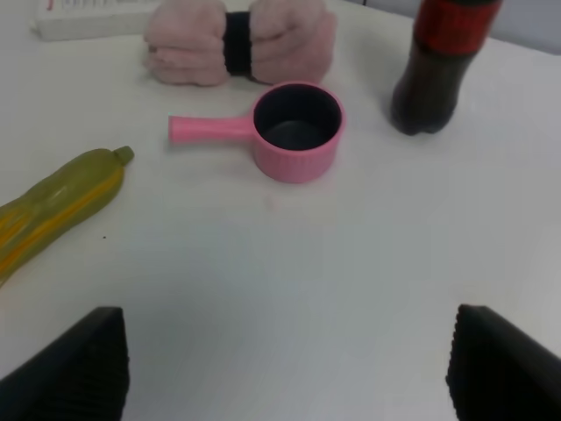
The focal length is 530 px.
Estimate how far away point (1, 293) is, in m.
0.447
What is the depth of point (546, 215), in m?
0.507
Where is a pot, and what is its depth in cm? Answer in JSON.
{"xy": [297, 132], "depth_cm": 54.5}
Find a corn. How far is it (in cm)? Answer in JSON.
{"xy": [57, 211], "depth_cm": 45.0}
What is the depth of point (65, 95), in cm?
56.7
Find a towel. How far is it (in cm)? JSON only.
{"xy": [285, 39], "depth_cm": 51.9}
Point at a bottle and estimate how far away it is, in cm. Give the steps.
Position in the image: (442, 66)
Endpoints: (411, 48), (464, 72)
Size in the image = √((464 - 411)² + (72 - 48)²) = 58 px
Actual size ≈ 5.2 cm
Distance = focal length × actual size / size in the image = 530 × 5.2 / 58 = 47.5 cm
